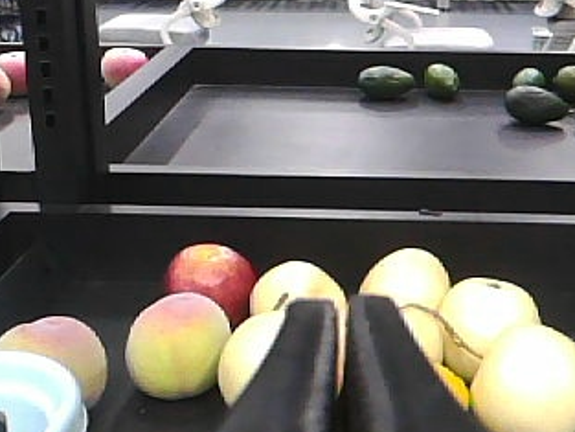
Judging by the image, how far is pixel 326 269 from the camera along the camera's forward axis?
0.86 meters

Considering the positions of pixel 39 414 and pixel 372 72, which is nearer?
pixel 39 414

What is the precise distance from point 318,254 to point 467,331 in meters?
0.22

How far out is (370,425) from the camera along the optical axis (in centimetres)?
9.0

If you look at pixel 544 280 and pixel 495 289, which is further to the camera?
pixel 544 280

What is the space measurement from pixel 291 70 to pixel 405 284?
0.95 meters

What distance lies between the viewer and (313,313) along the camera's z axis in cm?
11.3

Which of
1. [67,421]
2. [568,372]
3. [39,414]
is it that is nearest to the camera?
[67,421]

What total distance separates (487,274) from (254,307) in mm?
243

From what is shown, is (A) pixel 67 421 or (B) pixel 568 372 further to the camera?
(B) pixel 568 372

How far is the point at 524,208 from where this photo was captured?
0.93 meters

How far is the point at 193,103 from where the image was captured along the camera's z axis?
1495 millimetres

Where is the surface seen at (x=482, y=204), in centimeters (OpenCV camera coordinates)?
(20.0, -1.1, 92.9)

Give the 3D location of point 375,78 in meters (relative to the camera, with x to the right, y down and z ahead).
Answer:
(0.145, -0.229, 1.494)

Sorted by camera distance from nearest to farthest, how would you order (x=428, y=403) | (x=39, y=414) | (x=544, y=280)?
1. (x=428, y=403)
2. (x=39, y=414)
3. (x=544, y=280)

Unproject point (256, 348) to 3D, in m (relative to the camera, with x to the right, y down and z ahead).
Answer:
(-0.021, 0.087, 0.616)

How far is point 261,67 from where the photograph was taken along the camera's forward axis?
1.61 meters

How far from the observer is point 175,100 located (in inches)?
58.30

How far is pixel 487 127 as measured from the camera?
1.35m

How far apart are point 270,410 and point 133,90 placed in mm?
1245

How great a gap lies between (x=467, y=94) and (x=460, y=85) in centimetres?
3.1

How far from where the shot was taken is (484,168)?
1172 millimetres

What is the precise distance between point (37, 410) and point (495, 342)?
0.33m
